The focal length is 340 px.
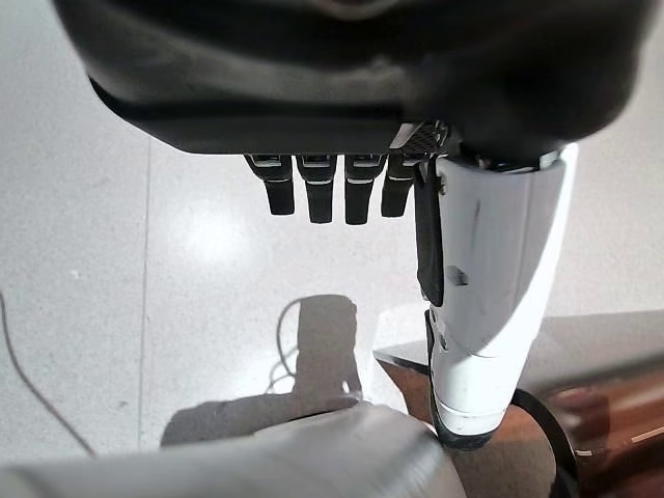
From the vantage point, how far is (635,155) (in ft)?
2.27

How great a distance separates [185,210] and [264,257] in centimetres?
16.9

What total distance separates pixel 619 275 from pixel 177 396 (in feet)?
2.48

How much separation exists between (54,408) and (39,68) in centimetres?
67.9

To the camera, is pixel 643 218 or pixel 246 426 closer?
pixel 246 426

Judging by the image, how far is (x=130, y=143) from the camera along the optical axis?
2.111 ft

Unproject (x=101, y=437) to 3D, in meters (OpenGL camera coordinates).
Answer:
(-0.321, -0.261, -0.455)

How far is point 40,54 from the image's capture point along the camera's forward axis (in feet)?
2.35

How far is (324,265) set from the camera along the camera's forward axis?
22.50 inches

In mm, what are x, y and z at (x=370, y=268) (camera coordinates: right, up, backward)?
(54, -41, -570)

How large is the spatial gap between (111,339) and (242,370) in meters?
0.20

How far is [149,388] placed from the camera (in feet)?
1.58

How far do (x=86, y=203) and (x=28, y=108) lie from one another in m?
0.27

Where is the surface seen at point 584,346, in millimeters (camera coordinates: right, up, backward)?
(404, -167, -551)

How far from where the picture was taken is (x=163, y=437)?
45.8cm

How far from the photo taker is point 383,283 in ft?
1.83

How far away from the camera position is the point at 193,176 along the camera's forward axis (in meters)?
0.62

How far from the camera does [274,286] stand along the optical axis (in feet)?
1.82

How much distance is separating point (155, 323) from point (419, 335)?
41.0 cm
